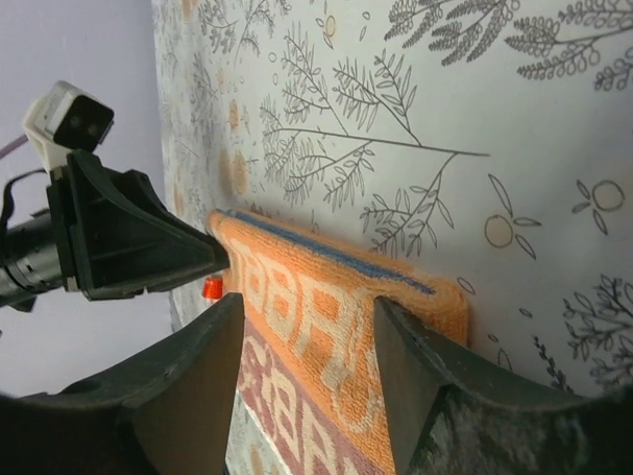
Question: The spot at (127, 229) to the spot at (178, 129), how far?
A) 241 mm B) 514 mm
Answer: A

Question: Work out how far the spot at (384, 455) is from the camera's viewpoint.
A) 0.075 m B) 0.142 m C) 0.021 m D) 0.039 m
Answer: B

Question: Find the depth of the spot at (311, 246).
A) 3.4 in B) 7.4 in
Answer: B

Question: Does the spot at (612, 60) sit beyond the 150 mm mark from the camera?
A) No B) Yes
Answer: A

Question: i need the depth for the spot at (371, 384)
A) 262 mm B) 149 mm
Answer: B

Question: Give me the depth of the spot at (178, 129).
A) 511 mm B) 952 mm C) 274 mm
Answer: A

